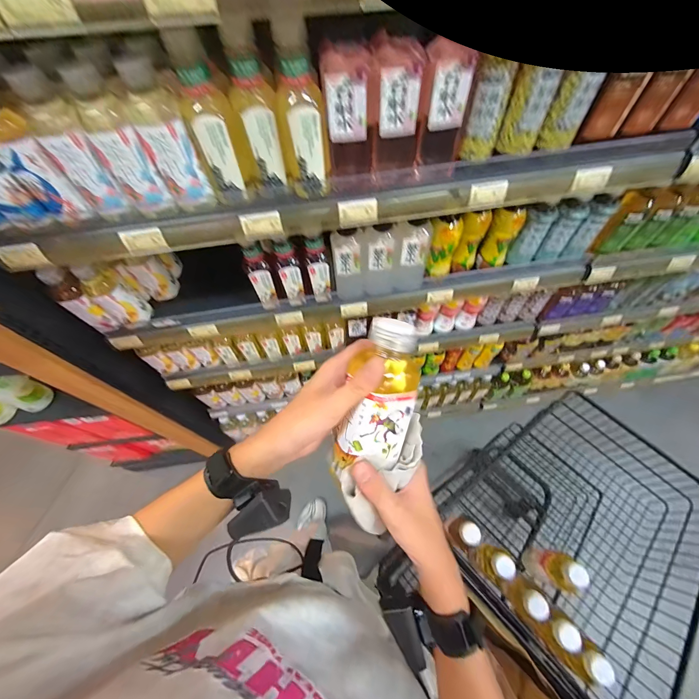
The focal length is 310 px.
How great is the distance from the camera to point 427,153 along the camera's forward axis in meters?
0.534

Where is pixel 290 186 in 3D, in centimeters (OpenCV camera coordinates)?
(-9.9, -27.5, 52.9)

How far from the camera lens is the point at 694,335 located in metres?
1.370

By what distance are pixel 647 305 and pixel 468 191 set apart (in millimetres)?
994

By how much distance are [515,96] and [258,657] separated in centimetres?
73.7

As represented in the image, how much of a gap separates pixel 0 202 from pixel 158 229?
21.3cm

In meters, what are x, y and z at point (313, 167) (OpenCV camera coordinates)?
(-0.056, -0.282, 0.488)

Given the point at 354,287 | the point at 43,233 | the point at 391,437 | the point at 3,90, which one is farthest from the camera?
the point at 354,287

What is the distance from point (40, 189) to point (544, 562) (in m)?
1.148

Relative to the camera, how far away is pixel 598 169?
0.557 metres

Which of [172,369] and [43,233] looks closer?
[43,233]

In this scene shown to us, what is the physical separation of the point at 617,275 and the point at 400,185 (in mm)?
760

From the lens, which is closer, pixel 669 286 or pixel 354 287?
pixel 354 287

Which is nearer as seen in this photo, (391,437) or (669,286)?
(391,437)

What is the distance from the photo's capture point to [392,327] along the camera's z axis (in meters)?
0.282

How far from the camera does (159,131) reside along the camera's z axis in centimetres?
41.5

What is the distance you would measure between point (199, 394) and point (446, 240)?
38.31 inches

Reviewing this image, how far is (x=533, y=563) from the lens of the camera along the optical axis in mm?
700

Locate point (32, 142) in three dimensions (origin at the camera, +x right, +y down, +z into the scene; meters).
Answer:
(-0.412, -0.270, 0.413)

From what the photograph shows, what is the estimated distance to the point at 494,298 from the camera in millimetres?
889

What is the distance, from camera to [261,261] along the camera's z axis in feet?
2.144

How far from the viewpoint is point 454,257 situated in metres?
0.738

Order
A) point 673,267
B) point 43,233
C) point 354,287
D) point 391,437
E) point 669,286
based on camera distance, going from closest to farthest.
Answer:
point 391,437 → point 43,233 → point 354,287 → point 673,267 → point 669,286
